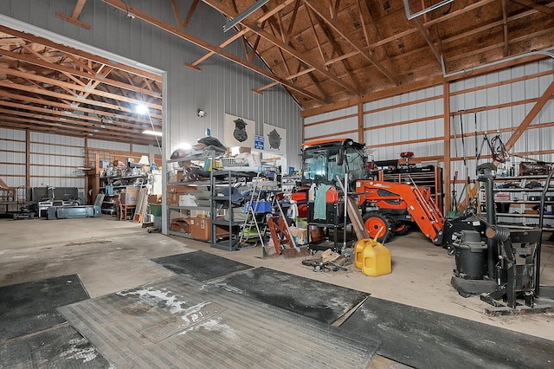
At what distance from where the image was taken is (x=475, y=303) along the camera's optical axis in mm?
2473

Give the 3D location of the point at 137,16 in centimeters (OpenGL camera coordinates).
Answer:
(-303, 365, -564)

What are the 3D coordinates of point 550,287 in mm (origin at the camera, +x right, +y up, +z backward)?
(2667, -998, -2529)

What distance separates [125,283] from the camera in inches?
118

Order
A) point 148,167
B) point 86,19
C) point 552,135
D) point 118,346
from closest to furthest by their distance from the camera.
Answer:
point 118,346 < point 86,19 < point 552,135 < point 148,167

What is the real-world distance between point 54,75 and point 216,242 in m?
9.28

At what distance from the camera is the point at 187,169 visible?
6.06 meters

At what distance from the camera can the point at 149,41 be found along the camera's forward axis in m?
6.73

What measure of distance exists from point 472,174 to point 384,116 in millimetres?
3418

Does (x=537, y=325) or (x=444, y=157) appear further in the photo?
(x=444, y=157)

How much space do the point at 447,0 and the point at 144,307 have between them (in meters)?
7.37

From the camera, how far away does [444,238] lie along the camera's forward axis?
15.8 ft

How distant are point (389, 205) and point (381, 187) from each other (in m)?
0.45

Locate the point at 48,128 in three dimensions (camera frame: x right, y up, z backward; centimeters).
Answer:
(-1229, 301, -1400)

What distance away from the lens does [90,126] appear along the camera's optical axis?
1402 cm

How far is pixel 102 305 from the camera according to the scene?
2.38 metres

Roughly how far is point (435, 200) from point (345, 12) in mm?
6259

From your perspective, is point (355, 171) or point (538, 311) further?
point (355, 171)

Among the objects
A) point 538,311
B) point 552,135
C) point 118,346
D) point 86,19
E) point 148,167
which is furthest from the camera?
point 148,167

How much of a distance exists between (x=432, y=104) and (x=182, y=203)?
8.36 metres

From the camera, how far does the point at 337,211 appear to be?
168 inches

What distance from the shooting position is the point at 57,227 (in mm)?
8117

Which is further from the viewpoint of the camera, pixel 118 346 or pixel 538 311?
pixel 538 311
